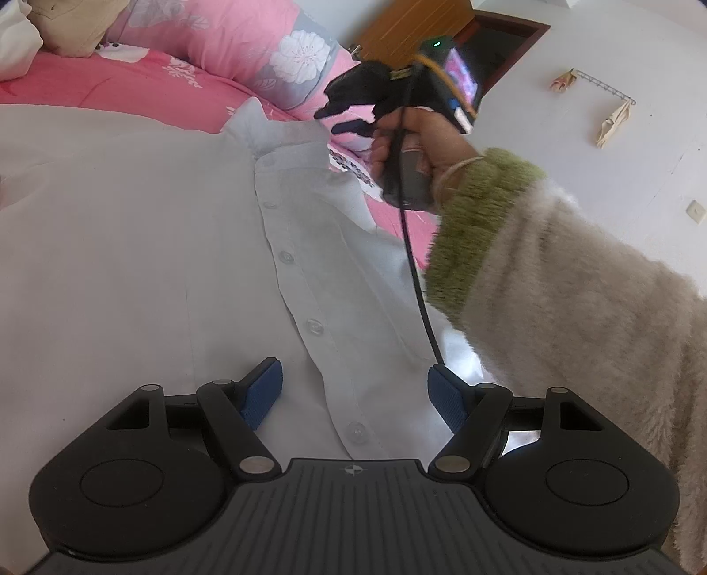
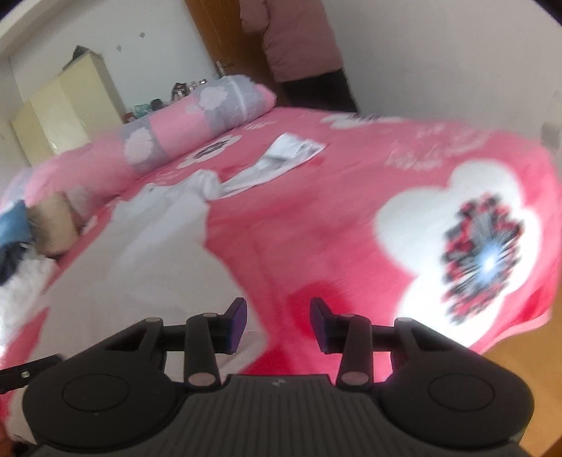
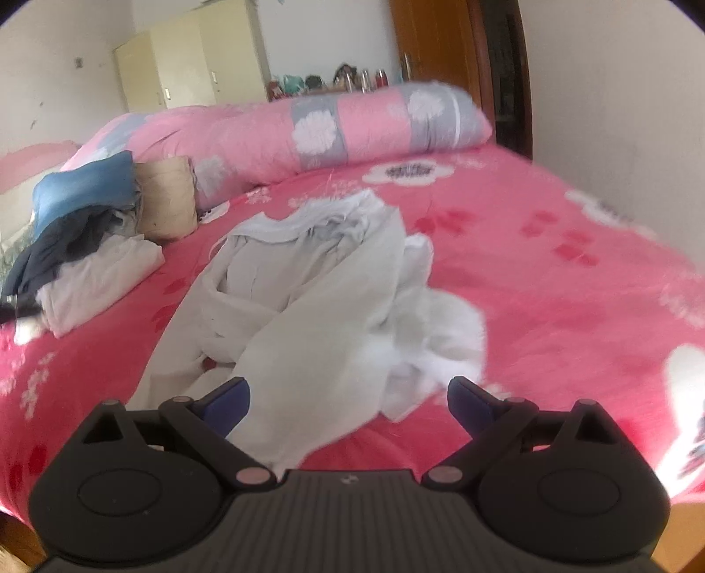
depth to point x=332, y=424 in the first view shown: 15 cm.
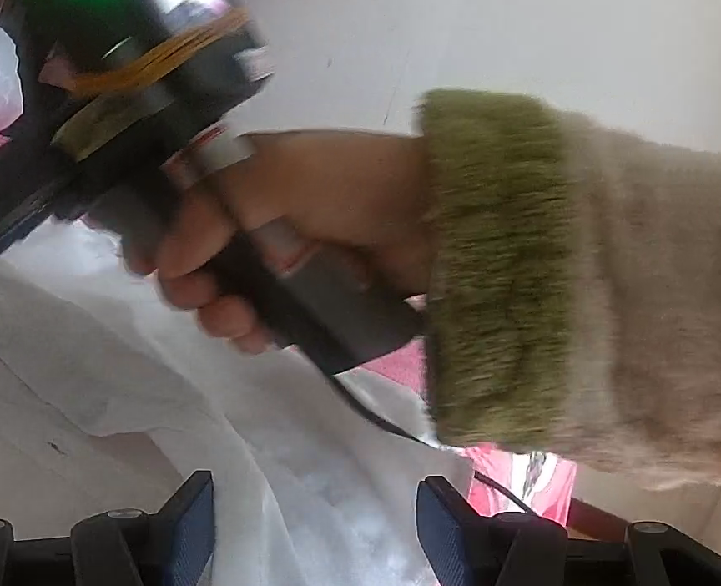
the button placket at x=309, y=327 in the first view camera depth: 19 cm.
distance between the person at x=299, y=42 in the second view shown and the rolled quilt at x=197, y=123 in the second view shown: 68 cm.
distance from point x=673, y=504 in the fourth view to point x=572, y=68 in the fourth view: 108 cm.
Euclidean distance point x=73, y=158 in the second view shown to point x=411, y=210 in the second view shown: 115 cm.
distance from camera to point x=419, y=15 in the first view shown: 175 cm.
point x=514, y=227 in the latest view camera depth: 18 cm.
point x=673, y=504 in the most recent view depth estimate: 136 cm.
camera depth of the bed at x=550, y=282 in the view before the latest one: 35 cm.
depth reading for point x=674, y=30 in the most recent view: 126 cm.
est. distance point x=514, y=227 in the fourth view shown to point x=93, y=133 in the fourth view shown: 13 cm.
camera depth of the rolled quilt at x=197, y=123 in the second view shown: 86 cm.
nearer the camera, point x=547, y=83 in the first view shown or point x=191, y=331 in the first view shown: Point x=191, y=331 in the first view shown.
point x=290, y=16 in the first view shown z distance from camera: 44 cm.
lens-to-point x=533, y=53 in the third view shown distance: 126 cm.
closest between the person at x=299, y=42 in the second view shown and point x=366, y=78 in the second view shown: The person at x=299, y=42 in the second view shown.
